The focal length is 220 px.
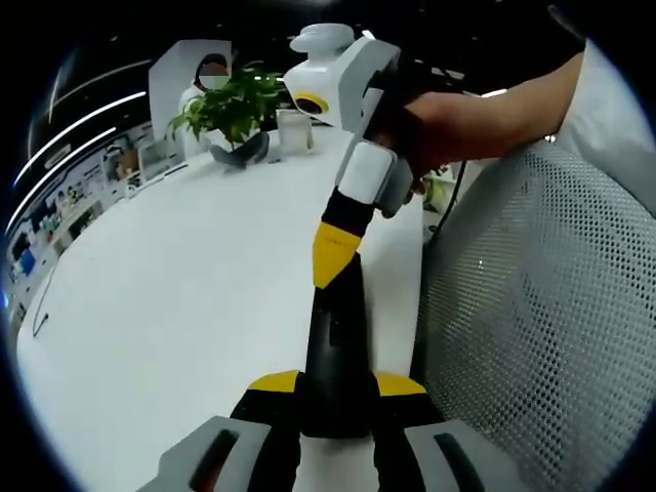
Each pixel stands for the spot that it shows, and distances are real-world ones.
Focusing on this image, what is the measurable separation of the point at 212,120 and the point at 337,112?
0.55 m

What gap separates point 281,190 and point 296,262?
0.673 feet

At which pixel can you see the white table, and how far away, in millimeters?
(185,297), 177 millimeters

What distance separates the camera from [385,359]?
0.13m

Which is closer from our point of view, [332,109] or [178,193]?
[332,109]

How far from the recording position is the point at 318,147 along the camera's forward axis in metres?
0.65

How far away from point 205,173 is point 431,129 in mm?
643

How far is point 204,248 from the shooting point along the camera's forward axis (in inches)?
9.34

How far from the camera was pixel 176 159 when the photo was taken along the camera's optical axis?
189.5 cm

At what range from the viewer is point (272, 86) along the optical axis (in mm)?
445

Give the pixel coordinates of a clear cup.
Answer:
(293, 130)

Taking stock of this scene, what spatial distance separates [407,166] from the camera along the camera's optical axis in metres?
0.12

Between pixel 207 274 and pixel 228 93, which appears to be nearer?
pixel 207 274

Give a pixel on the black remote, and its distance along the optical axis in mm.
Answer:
(338, 354), 119 mm

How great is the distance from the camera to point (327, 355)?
0.12m

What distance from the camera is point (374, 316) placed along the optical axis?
16.2cm

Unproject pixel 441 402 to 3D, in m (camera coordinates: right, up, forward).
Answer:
(0.065, -0.088, 0.107)

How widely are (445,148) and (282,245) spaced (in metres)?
0.19

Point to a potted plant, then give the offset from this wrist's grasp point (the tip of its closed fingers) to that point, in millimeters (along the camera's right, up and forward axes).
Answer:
[234,111], offset (-291, 476, 318)

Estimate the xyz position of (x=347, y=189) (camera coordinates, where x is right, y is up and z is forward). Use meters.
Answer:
(0.005, 0.040, 0.111)

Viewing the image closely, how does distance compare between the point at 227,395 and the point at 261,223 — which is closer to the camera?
the point at 227,395
